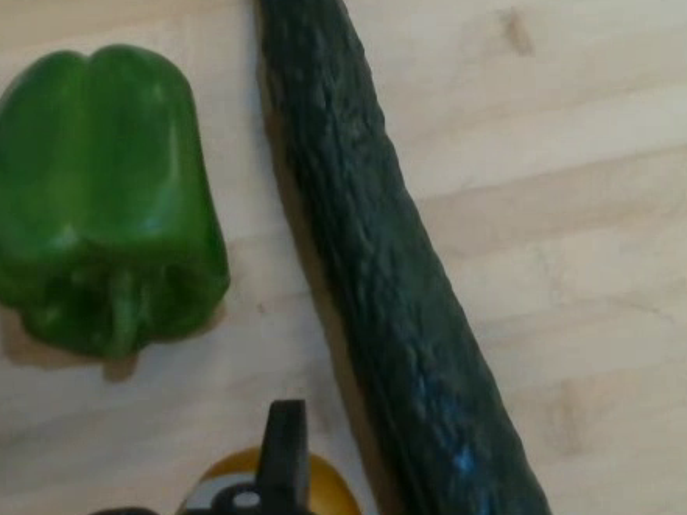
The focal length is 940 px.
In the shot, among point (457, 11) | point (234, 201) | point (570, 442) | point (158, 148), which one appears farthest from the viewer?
point (457, 11)

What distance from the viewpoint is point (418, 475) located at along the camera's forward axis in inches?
9.96

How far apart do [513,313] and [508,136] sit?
6.7 cm

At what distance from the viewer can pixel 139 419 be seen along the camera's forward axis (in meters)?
0.29

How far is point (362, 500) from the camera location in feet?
0.94

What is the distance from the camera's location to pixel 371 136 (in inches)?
11.67

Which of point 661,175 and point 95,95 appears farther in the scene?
point 661,175

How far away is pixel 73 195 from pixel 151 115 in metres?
0.03

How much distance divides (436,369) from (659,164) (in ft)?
0.41

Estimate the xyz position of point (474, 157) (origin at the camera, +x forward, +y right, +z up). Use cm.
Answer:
(33.1, 4.6, 3.5)

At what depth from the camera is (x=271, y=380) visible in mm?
300

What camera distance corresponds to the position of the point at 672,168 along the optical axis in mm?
329

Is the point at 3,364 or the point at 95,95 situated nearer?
the point at 95,95

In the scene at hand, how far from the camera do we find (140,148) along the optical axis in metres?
0.26

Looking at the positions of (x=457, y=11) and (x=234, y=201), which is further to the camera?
(x=457, y=11)

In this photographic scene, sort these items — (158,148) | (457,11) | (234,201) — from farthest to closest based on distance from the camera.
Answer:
(457,11), (234,201), (158,148)

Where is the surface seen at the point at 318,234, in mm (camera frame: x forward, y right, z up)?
(293, -8, 7)

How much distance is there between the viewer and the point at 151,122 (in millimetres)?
267

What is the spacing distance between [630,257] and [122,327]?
166 mm

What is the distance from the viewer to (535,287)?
1.021ft

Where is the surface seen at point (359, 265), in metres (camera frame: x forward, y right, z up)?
(0.277, 0.005, -0.002)

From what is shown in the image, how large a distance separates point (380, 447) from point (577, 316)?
83mm

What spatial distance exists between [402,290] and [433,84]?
0.10m
